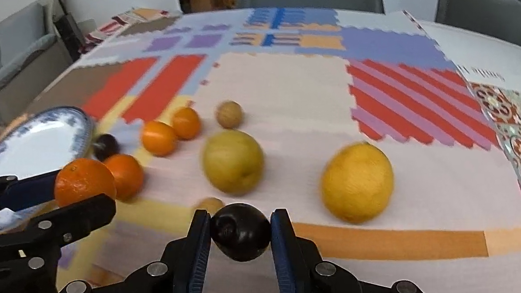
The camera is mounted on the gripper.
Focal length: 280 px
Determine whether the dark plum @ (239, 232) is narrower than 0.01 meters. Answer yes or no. No.
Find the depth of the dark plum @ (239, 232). Approximately 10.9 centimeters.
